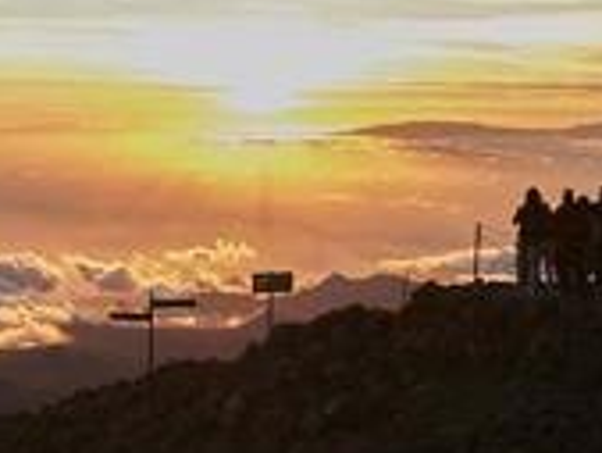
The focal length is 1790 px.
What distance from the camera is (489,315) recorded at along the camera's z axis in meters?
26.5

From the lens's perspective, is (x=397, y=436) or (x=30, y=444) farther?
(x=30, y=444)

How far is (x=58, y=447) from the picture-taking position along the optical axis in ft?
88.9

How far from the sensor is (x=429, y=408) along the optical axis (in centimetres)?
2350

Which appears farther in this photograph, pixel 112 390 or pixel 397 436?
pixel 112 390

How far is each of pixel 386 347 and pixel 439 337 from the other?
2.96 feet

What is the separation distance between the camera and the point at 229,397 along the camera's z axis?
25.9 meters

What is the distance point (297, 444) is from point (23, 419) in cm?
934

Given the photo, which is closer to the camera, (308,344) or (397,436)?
(397,436)

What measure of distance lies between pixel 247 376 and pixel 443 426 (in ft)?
18.1

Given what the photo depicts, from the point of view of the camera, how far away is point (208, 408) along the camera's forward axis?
26.3 meters

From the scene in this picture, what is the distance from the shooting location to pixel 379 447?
2204 cm

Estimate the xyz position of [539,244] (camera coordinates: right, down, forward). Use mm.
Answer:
(4440, 338, 35180)

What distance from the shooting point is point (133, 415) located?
90.6 feet

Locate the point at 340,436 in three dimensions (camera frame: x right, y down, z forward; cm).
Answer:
(47, 265, 2295)

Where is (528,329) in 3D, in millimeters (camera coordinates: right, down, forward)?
(3060, 1414, 25369)

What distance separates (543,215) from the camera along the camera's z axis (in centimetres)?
3558

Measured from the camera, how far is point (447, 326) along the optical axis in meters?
26.4

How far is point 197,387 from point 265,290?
212 centimetres

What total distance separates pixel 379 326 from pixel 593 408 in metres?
6.56

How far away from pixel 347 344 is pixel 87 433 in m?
4.20
